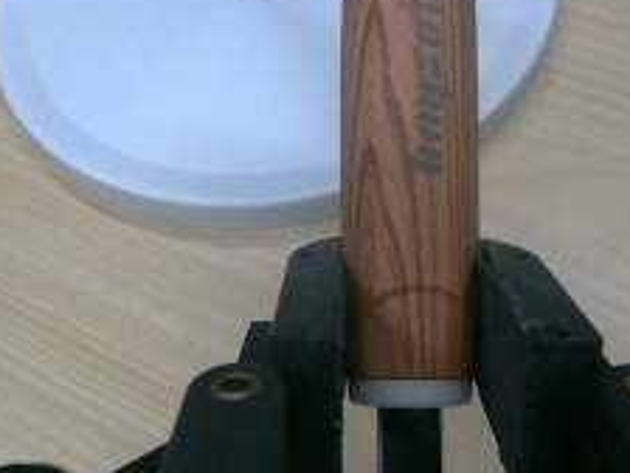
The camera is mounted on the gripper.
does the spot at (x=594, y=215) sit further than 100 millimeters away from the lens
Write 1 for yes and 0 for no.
1
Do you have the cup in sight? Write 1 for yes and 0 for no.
0
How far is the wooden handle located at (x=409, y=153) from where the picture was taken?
83 millimeters
